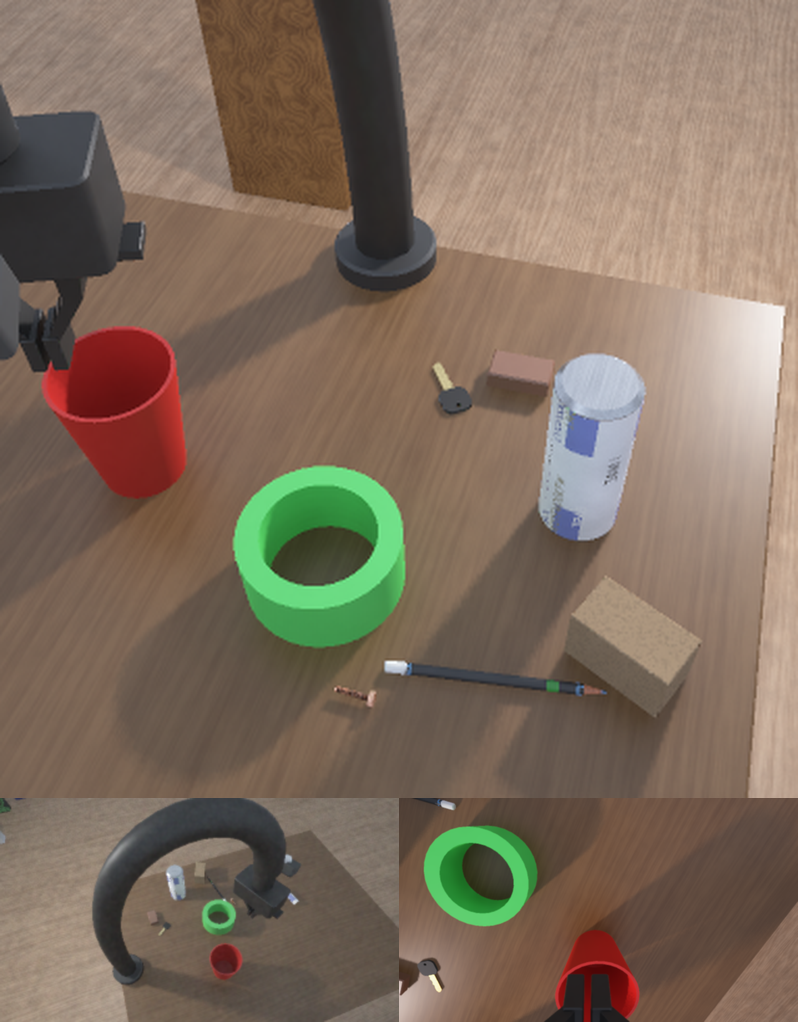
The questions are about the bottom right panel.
The approach depth from the fingertips to the cup is about 130 millimetres.
The side of the gripper that the key is on is the left.
To face the roll of tape head-on, the hand should translate 155 millimetres left and 7 millimetres up.
Laterally, the cup lies away from the gripper tips by 11 millimetres right.
